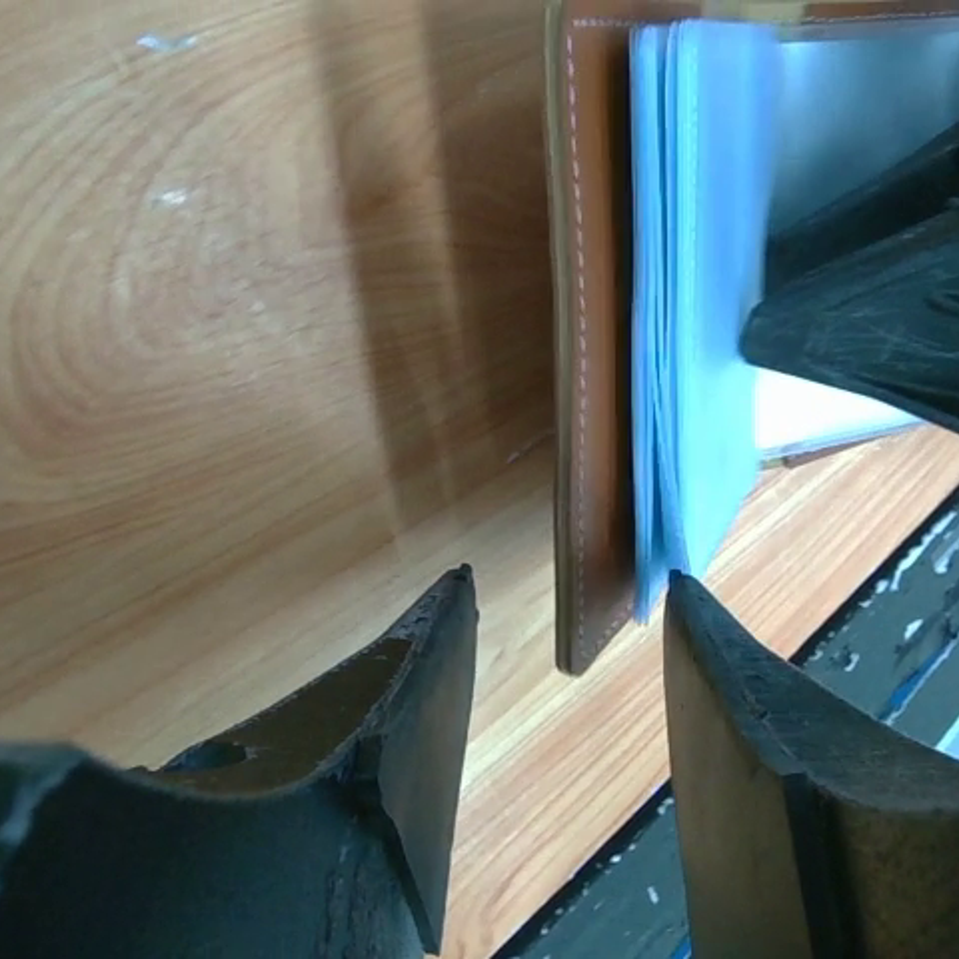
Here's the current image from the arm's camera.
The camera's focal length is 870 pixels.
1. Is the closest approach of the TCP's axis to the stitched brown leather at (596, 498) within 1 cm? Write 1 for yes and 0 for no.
0
